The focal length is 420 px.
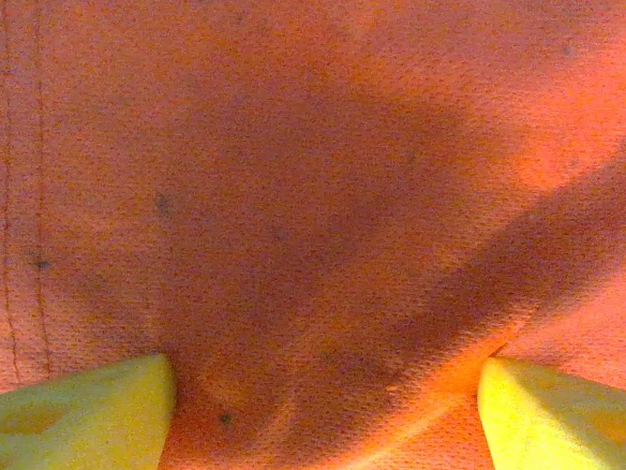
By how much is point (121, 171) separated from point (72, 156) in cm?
1.1

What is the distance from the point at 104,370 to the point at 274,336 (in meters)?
0.033

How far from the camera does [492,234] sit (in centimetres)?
8.5

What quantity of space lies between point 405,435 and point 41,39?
0.366 feet

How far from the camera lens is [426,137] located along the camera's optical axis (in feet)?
0.279

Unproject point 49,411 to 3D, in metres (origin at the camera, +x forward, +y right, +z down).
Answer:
(0.070, -0.044, 0.029)

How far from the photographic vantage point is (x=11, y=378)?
0.085 metres

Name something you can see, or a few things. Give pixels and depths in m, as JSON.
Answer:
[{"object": "orange t-shirt", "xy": [319, 182], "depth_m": 0.087}]

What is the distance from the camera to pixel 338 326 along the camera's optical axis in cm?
8.7

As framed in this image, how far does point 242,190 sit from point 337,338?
3.6cm

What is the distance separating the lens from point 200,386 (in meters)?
0.089

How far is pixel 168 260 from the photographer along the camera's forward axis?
0.088m

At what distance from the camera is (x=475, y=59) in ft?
0.272

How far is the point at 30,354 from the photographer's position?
0.085m

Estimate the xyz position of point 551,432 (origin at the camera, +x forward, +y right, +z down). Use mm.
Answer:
(65, 38, 31)
